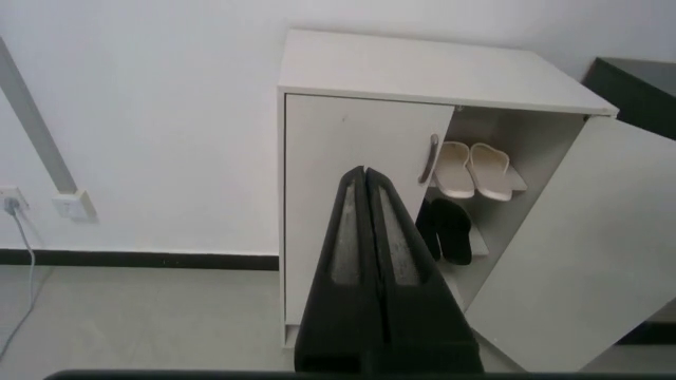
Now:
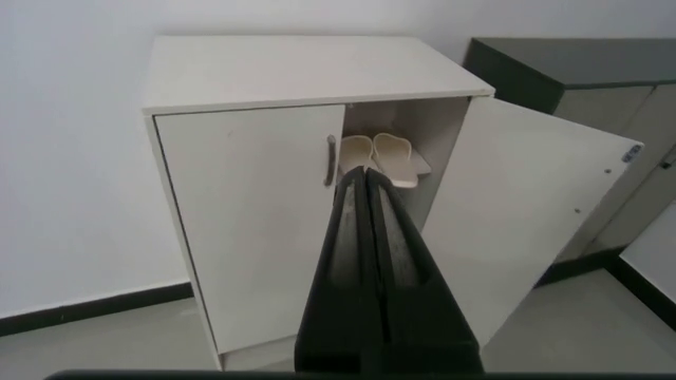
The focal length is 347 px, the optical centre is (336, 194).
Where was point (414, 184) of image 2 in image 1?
[507, 197]
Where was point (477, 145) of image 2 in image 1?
[587, 167]
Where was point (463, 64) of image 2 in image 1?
[583, 83]
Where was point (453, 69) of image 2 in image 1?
[572, 85]
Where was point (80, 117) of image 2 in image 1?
[213, 93]
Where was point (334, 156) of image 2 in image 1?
[433, 156]
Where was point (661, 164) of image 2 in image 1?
out of view
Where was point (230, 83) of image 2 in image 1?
[352, 75]
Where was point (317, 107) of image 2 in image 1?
[428, 105]
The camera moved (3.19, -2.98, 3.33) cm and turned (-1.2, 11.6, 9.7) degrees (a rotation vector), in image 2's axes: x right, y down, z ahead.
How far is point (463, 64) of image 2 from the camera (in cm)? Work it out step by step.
In image 1: (583, 83)
Lens distortion: small
Corrected for the turn = (583, 83) rotated by (1.2, -11.6, -9.7) degrees = (471, 56)
Parallax in x = 471 − 463 = 8 px, too small to triangulate
Depth ≈ 84.0 cm
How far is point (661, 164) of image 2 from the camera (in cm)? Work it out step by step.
In image 1: out of view, so can't triangulate
Depth ≈ 97.4 cm
